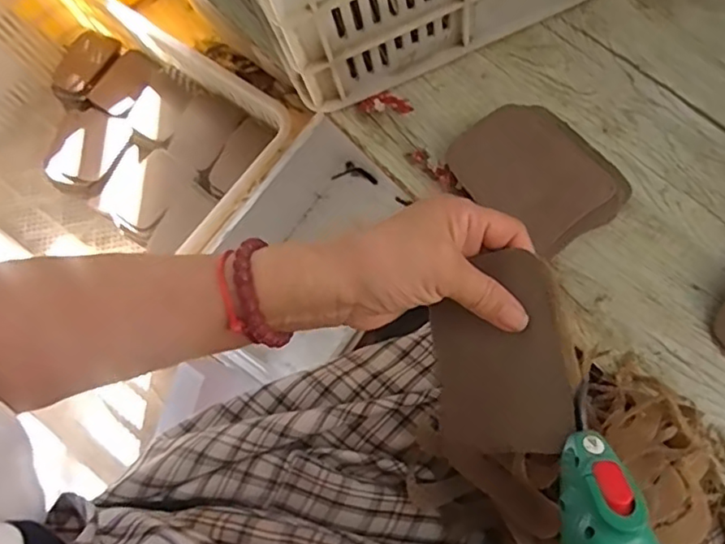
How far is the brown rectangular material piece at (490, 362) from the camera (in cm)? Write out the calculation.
Edge pixels: (507, 248), (507, 453)
Actual size ≈ 11.4 cm
Apparent size = 453 − 248 = 205 px
Focal length ≈ 580 px
Distance from the camera = focal length × actual size ÷ apparent size = 580 × 11.4 ÷ 205 = 32.3 cm
